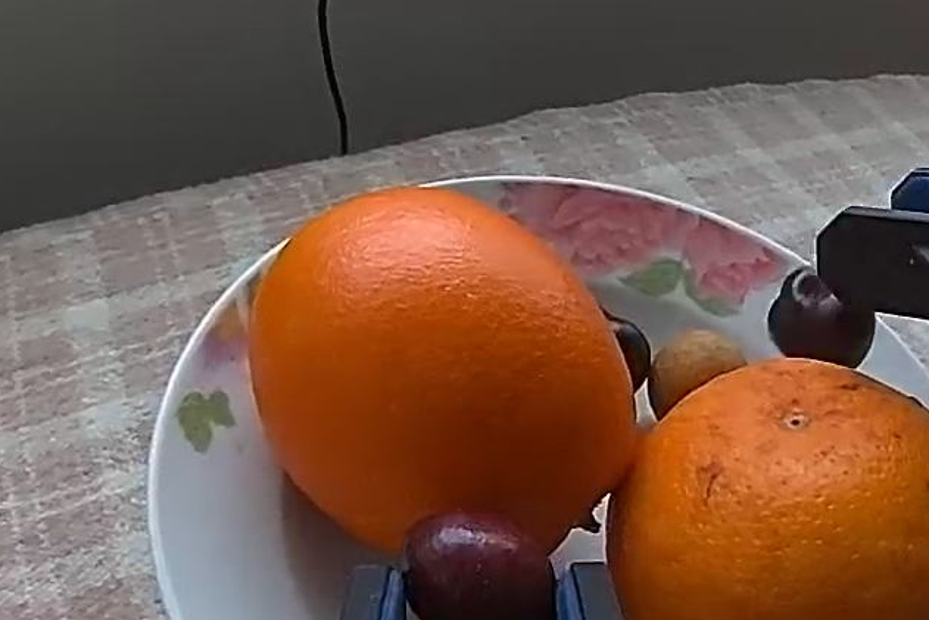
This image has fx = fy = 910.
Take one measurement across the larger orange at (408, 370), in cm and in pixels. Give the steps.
True span ≈ 6.6 cm
Opposite edges: (251, 373), (626, 366)
Span in the image = √((626 − 251)² + (373 − 366)²) = 375 px
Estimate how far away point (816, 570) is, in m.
0.129
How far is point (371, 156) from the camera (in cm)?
29.5
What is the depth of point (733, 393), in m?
0.160
